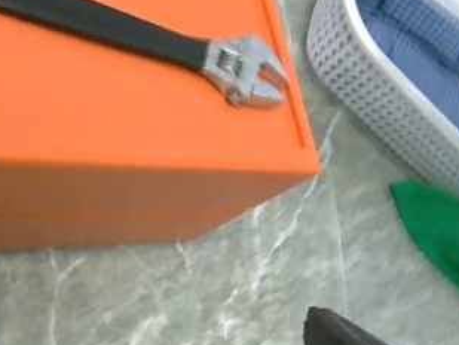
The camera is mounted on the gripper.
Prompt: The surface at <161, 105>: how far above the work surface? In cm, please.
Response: 14.6 cm

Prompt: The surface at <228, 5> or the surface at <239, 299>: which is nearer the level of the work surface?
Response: The surface at <239, 299>

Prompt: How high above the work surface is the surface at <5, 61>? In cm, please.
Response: 14.6 cm

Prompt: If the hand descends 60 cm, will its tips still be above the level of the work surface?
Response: No

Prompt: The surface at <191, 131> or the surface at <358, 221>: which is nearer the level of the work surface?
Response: The surface at <358, 221>

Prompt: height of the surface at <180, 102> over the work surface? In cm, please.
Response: 14.6 cm

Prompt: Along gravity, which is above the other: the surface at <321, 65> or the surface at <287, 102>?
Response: The surface at <287, 102>

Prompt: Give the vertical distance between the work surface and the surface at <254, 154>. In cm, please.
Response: 14.8 cm

